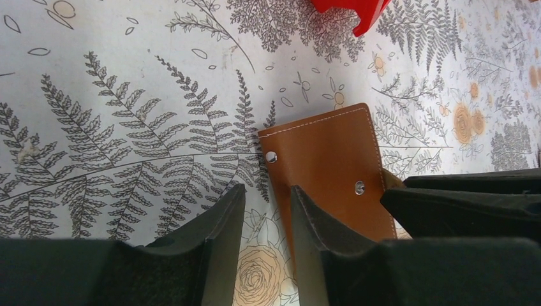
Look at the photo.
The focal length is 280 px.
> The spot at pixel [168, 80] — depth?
136 mm
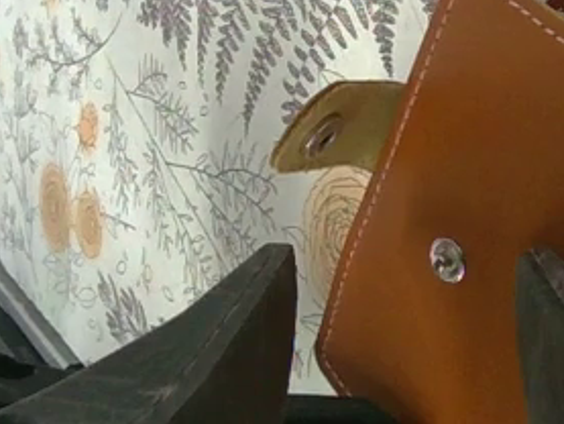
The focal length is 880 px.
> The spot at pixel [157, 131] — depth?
308 mm
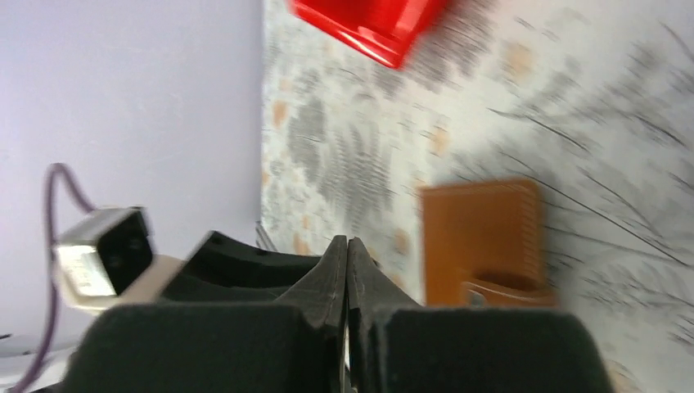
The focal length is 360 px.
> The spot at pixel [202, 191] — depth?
705 mm
